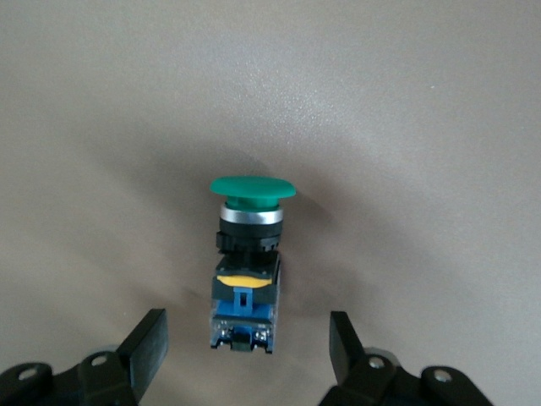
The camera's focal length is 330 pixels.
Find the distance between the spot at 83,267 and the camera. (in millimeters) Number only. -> 185
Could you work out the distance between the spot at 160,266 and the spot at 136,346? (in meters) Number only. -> 0.065
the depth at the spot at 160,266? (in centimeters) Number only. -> 18.2
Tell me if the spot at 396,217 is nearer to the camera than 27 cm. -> yes
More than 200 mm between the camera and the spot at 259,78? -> no
